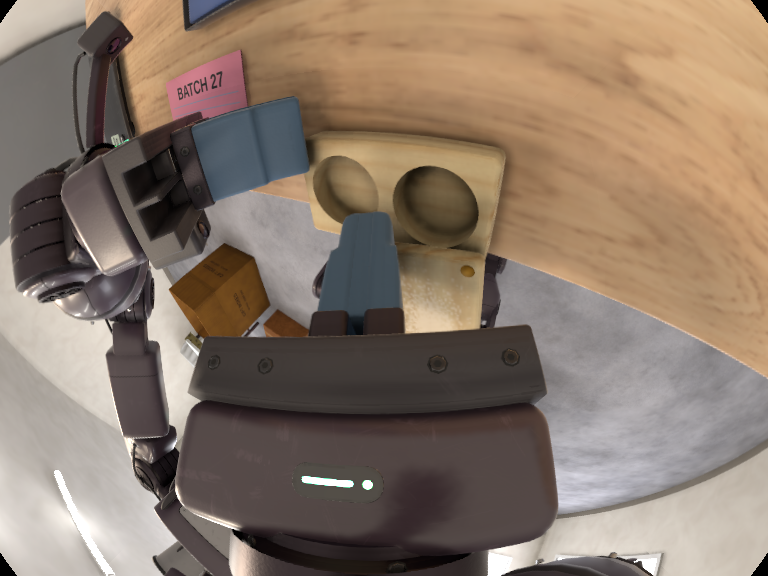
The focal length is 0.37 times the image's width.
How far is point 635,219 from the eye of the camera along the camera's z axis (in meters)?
0.09

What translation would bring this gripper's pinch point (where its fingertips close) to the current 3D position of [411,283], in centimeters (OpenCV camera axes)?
(1.9, 1.8, 1.3)

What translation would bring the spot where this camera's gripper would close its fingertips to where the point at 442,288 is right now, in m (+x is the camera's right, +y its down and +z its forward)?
(0.034, 0.020, 0.005)

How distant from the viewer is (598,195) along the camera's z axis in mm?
94

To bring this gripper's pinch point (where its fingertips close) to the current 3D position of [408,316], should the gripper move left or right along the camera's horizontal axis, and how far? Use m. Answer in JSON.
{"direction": "right", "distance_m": 0.019}

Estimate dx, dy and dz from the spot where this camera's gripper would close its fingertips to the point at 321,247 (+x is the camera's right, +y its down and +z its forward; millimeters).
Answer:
(-340, -204, 1387)

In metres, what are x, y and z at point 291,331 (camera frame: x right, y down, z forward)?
(-0.768, 0.361, 2.232)

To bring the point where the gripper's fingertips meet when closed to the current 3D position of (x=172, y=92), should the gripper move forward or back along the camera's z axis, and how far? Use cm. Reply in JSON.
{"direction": "forward", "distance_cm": 3.0}

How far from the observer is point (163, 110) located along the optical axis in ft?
0.60

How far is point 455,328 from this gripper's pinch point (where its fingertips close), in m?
0.06

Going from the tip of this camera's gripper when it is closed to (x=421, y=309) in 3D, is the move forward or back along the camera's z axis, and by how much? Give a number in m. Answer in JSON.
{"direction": "forward", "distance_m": 0.021}

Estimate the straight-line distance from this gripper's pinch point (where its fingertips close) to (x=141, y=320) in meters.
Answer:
0.47

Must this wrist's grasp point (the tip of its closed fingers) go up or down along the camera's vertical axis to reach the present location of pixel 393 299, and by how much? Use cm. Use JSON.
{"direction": "down", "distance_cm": 2.3}

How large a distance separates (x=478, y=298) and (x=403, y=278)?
0.04 m

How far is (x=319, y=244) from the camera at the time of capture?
150.8 cm

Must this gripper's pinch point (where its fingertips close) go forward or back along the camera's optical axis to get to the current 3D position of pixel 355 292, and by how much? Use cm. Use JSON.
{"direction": "back", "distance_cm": 4.2}

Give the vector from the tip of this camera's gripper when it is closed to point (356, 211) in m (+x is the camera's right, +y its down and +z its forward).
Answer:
(-0.011, -0.024, 0.028)

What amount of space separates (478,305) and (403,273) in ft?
0.13

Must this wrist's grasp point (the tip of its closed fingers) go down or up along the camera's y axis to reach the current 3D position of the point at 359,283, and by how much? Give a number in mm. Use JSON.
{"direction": "down", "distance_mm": 19}

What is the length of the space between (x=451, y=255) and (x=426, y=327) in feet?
0.17
